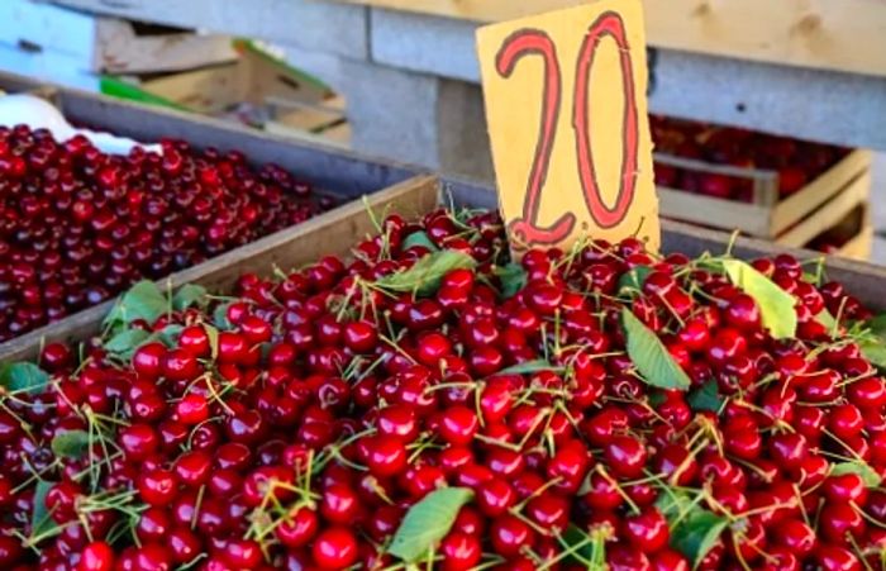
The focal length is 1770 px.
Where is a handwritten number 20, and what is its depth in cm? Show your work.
Position in the image: (580, 125)
Opposite edges: (562, 239), (603, 14)
Span in the image = √((603 − 562)² + (239 − 14)²) = 229 px
True span ≈ 17.0 cm
Distance from the camera = focal length × true span ÷ span in the image = 1770 × 17.0 ÷ 229 = 131.4 cm
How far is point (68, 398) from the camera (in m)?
1.21
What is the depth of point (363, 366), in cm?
119.9
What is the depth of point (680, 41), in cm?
174.3
